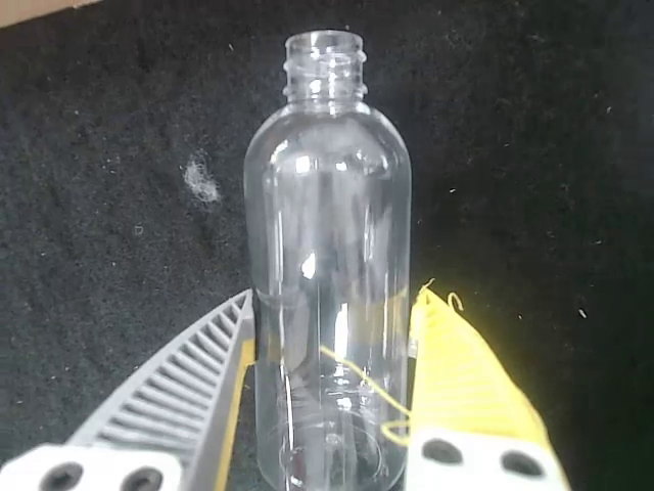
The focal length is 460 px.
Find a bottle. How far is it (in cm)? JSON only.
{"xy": [328, 168], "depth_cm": 10.7}
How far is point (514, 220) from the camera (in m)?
0.14
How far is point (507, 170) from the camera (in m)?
0.14
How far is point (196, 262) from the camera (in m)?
0.15
